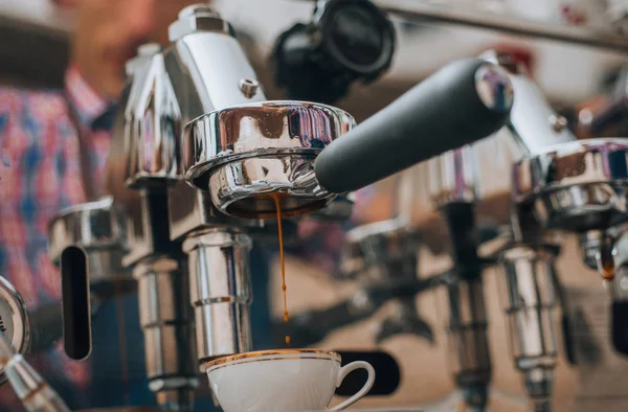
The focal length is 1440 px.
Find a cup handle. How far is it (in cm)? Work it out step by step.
Location: (361, 391)
Edges: (340, 410), (365, 362)
Span in pixels = √((365 - 340)² + (410 - 362)²) = 54 px
Actual span ≈ 2.9 cm
Depth = focal length × actual span / span in pixels = 1440 × 2.9 / 54 = 77.3 cm
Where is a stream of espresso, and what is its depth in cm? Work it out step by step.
Location: (282, 257)
Edges: (276, 193), (288, 344)
Span in pixels = √((288 - 276)² + (344 - 193)²) = 151 px
Actual span ≈ 8.1 cm
Depth = focal length × actual span / span in pixels = 1440 × 8.1 / 151 = 77.2 cm
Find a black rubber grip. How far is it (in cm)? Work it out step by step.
Location: (419, 126)
Edges: (318, 180), (509, 79)
Span in pixels = √((509 - 318)² + (180 - 79)²) = 216 px
Actual span ≈ 9.6 cm
Depth = focal length × actual span / span in pixels = 1440 × 9.6 / 216 = 64.0 cm
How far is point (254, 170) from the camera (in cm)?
74.8
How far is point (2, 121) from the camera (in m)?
0.907
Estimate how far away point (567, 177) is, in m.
0.885
